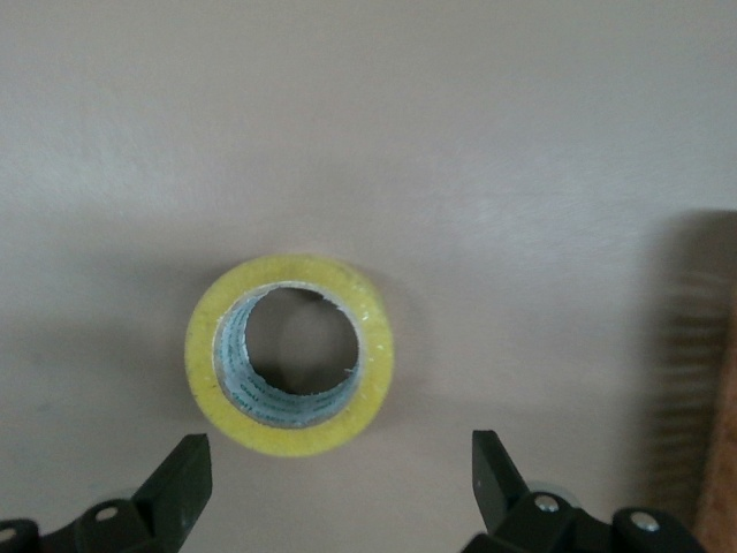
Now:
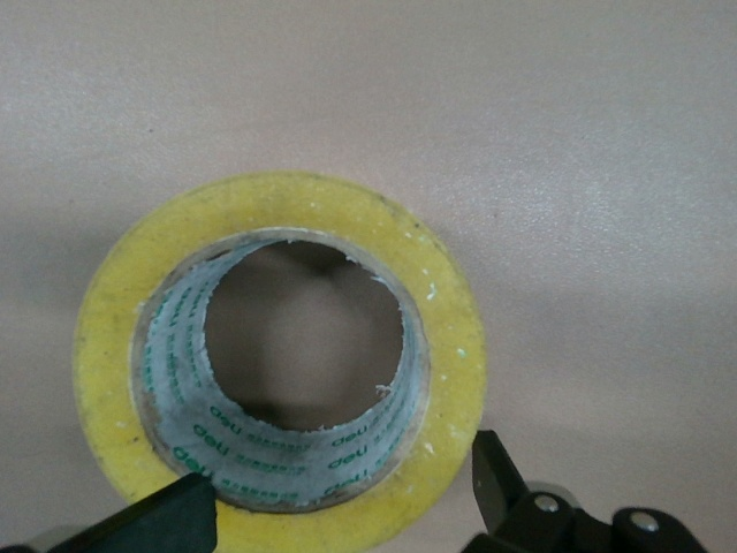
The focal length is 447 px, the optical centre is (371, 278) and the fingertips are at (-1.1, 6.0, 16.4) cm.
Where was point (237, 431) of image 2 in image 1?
[263, 391]
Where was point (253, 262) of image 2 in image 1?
[272, 293]
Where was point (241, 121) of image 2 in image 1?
[263, 216]
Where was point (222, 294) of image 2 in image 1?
[255, 311]
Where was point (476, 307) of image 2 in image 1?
[388, 323]
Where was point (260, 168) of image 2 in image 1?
[275, 241]
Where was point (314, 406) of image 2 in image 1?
[304, 370]
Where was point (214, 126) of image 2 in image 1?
[249, 219]
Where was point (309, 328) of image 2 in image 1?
[304, 330]
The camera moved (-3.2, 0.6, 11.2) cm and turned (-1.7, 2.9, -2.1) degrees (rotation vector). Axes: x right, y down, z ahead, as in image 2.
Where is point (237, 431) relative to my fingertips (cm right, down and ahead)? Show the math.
In image 1: (263, 391)
Lens distortion: small
Without the rotation = (263, 391) rotated by (1.7, -2.9, 2.1) degrees = (236, 374)
Disparity in y = 374 - 431 = -57 px
Pixels from centre = 374 - 278 = 96 px
Depth = (focal length * move down - pixels from centre * move ahead) / disparity = (447 * 0.6 - 96 * 11.2) / (-57) = (268.2 - 1075.2) / (-57) = -807 / (-57) = 14.2 cm
Right of the camera = (x - centre x) * depth / focal length = (237 - 371) * 14.2 / 447 = -4.3 cm
Down from the camera = (y - centre y) * depth / focal length = (431 - 278) * 14.2 / 447 = 4.9 cm
From the fingertips = (right, down, depth) - fingertips = (-4.3, 4.9, 14.2) - (-1.1, 6.0, 16.4) = (-3.2, -1.1, -2.2) cm
Would the fingertips close on that exact spot? maybe
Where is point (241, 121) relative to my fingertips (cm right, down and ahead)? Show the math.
In image 1: (263, 216)
Lens distortion: small
Without the rotation = (263, 216) rotated by (1.7, -2.9, 2.1) degrees = (241, 197)
Disparity in y = 197 - 121 = 76 px
Pixels from centre = 197 - 278 = -81 px
Depth = (focal length * move down - pixels from centre * move ahead) / disparity = (447 * 0.6 - (-81) * 11.2) / 76 = (268.2 - (-907.2)) / 76 = 1175.4 / 76 = 15.5 cm
Right of the camera = (x - centre x) * depth / focal length = (241 - 371) * 15.5 / 447 = -4.5 cm
Down from the camera = (y - centre y) * depth / focal length = (121 - 278) * 15.5 / 447 = -5.4 cm
From the fingertips = (right, down, depth) - fingertips = (-4.5, -5.4, 15.5) - (-1.1, 6.0, 16.4) = (-3.4, -11.4, -0.9) cm
Would the fingertips close on that exact spot? no
